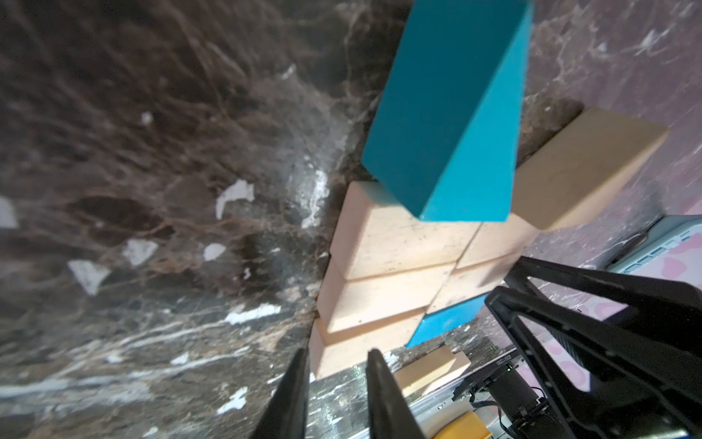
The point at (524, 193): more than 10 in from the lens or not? no
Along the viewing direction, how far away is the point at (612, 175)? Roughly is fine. 4 in
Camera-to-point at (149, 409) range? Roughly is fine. 4 in
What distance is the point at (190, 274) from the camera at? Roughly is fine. 3 in
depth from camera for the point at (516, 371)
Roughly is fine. 19 in
